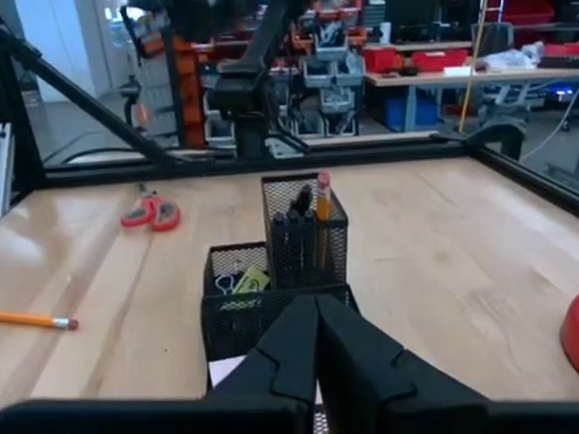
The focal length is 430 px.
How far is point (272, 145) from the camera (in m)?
0.710
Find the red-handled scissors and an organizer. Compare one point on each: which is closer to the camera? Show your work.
Red-handled scissors: at (156, 211), depth ~ 53.9 cm
Organizer: at (309, 244), depth ~ 28.1 cm
Comparison: 28.1 < 53.9
Closer to the camera: organizer
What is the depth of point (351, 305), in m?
0.283
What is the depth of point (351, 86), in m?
2.032
